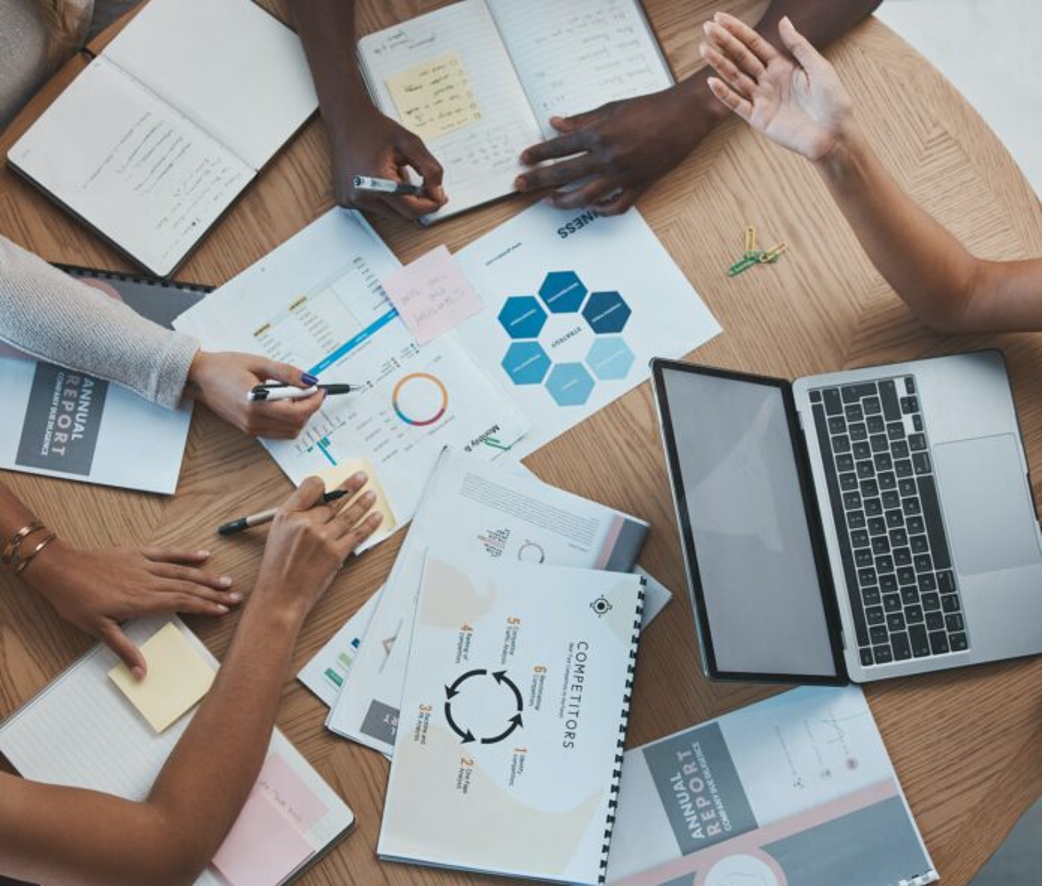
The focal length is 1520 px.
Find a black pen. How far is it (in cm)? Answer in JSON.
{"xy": [268, 515], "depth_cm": 141.3}
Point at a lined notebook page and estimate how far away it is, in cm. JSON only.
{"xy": [132, 166], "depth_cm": 145.2}
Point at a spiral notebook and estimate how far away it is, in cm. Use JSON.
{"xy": [514, 719], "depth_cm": 137.8}
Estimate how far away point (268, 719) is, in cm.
136.5
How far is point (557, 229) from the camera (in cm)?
145.7
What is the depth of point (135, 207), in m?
1.45
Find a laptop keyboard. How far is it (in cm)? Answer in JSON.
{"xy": [888, 523], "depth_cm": 138.2}
